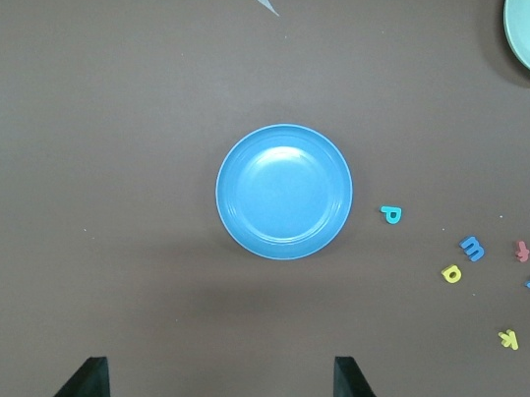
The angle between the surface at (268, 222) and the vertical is 85 degrees.
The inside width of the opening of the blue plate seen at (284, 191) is 18.4 centimeters.
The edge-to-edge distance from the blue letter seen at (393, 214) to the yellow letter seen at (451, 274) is 10.9 centimeters.
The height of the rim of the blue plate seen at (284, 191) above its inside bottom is 2.0 centimeters.
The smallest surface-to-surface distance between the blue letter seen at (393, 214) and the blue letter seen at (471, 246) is 10.3 centimeters.
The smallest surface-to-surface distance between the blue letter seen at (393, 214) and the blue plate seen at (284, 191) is 5.2 centimeters.
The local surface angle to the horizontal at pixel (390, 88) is 0 degrees.
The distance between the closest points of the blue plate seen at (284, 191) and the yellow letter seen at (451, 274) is 17.9 centimeters.
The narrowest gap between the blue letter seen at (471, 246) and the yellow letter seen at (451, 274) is 2.3 centimeters.
